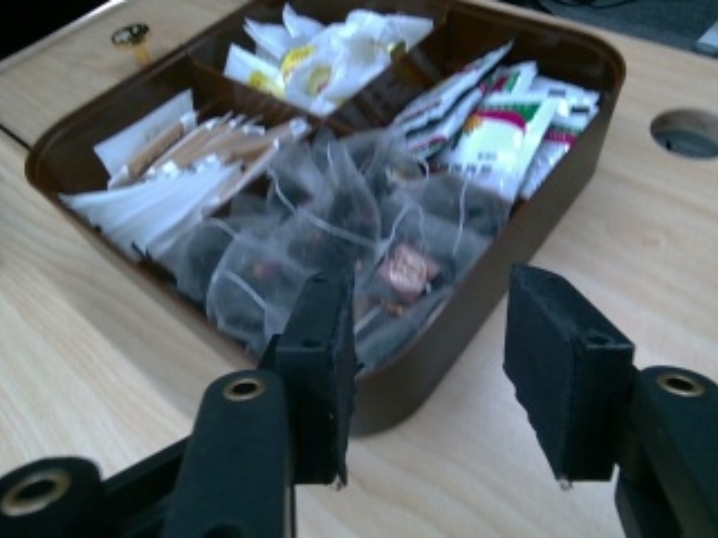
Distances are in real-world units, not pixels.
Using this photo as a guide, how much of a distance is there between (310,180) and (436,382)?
11.4cm

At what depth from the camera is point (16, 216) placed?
0.346 m

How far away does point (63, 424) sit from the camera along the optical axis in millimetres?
246

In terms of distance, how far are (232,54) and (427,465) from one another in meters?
0.284

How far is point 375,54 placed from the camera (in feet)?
1.012

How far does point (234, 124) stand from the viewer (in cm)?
30.9

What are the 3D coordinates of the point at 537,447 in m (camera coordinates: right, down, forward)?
(0.076, 0.076, 0.203)

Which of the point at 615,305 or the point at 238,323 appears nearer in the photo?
the point at 238,323

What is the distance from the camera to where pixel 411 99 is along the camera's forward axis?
31.6 cm

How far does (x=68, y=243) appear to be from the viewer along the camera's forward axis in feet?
1.056

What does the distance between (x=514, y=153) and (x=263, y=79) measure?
0.171 m

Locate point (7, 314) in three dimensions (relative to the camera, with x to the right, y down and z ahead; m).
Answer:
(-0.203, 0.027, 0.294)

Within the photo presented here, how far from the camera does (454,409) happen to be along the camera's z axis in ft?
0.717

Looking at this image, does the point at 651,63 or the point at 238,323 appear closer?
the point at 238,323

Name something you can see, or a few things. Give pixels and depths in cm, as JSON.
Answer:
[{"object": "small gold knob", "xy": [129, 34], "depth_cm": 41.7}, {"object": "dark brown compartment box", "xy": [541, 202], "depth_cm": 22.4}]

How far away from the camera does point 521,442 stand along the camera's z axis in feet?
0.672

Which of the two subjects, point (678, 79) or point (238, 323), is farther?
point (678, 79)

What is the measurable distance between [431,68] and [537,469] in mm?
252
